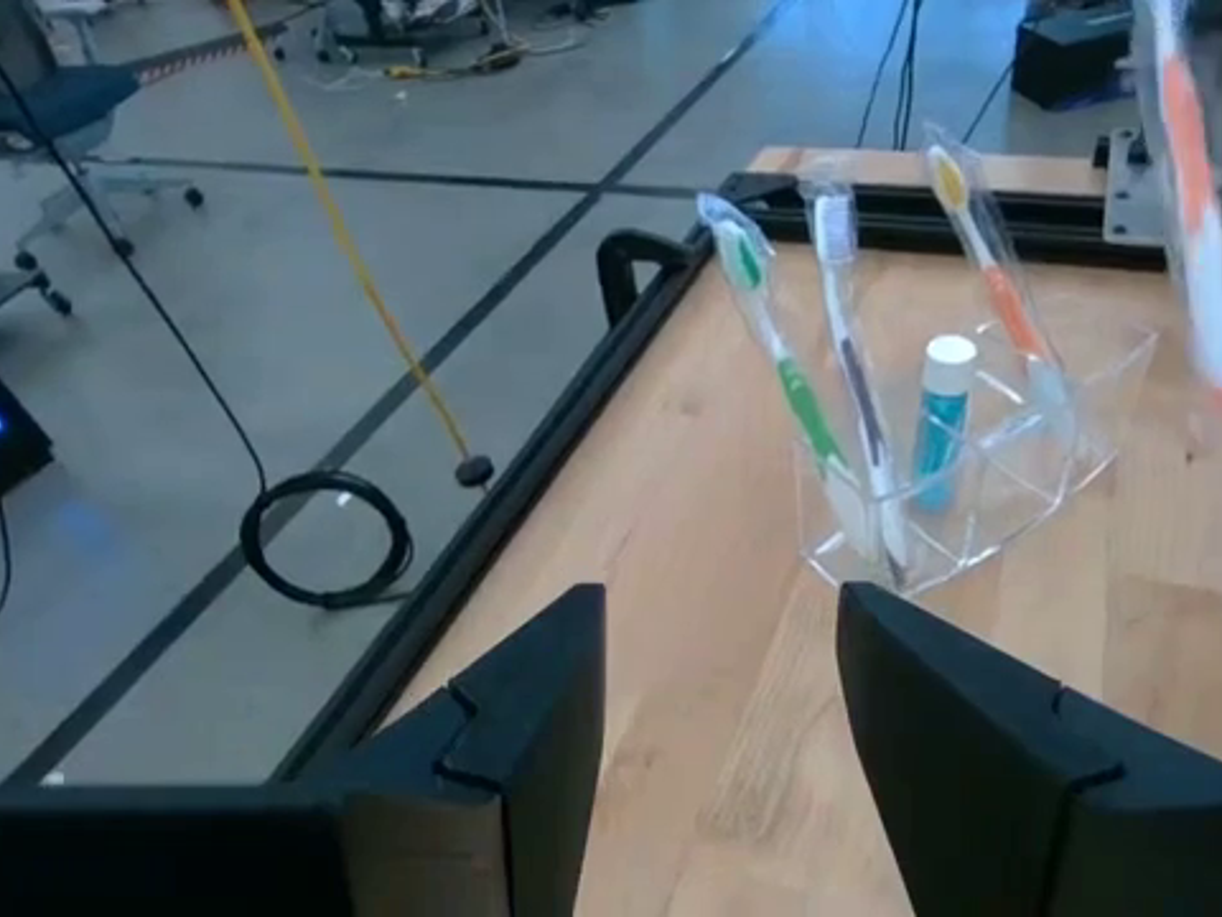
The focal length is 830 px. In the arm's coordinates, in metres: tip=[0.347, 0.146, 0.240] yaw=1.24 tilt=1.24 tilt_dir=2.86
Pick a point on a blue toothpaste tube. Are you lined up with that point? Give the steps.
Blue toothpaste tube: pixel (943, 406)
Spot straight below the gripper: below the picture
Gap right in the picture ≈ 0.109 m
Gap up in the picture ≈ 0.246 m
Picture right, in the arm's axes = (cos(yaw), sin(yaw)) = (cos(1.24), sin(1.24)) = (0.325, 0.946)
Picture up, in the arm's axes = (-sin(yaw), cos(yaw)) = (-0.946, 0.325)
Move = gap right * picture right + gap up * picture up = 0.109 * (0.325, 0.946) + 0.246 * (-0.946, 0.325) = (-0.197, 0.183) m
Target = tip + move = (0.347, 0.146) + (-0.197, 0.183) = (0.150, 0.329) m
Length of the move = sqrt((-0.197)^2 + 0.183^2) = 0.269 m
Lined up (within 0.02 m)? 0.269 >= 0.02, so no
